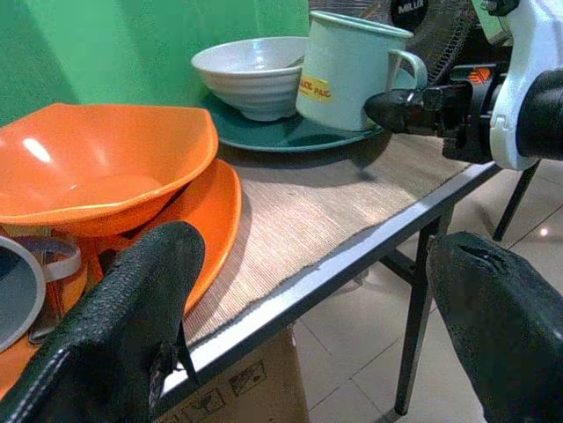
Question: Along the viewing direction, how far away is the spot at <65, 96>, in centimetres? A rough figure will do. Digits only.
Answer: 37

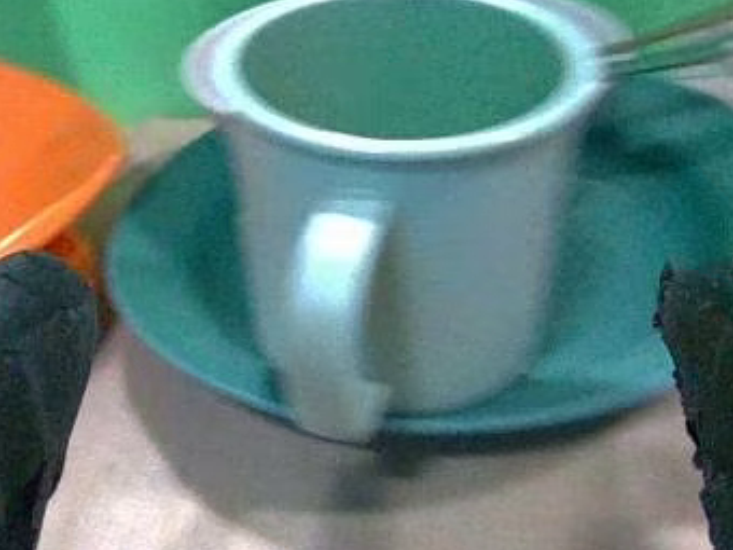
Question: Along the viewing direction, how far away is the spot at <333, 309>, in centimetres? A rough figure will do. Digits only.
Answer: 17

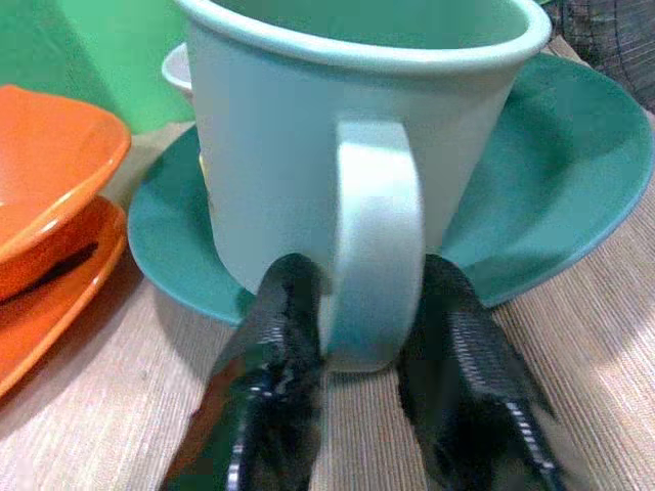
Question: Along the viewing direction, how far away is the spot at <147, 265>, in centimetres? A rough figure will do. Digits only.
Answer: 16

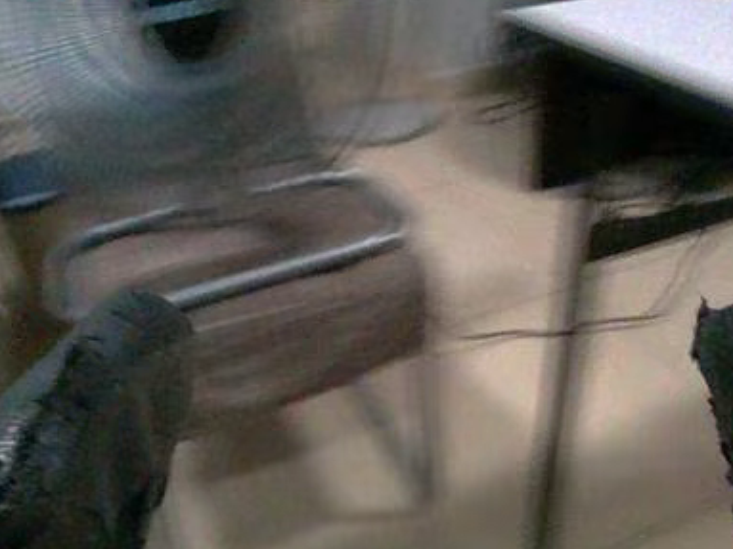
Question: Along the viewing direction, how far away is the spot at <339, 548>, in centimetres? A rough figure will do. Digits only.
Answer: 96

